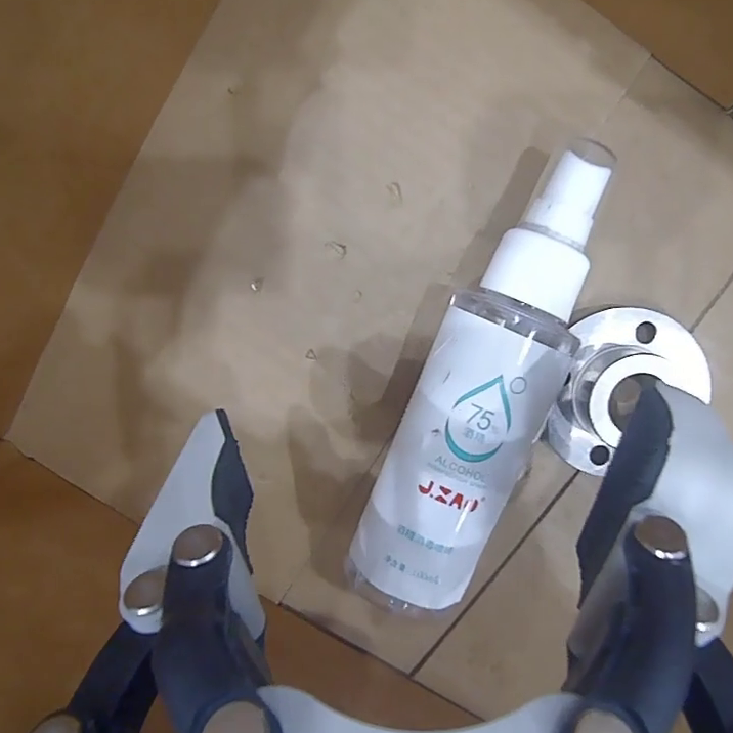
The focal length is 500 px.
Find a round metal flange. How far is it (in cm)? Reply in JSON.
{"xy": [629, 346], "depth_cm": 14.9}
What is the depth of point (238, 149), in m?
0.148
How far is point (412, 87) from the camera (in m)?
0.143
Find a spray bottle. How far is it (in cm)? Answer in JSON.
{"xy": [497, 369], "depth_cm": 12.5}
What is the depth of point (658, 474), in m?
0.090
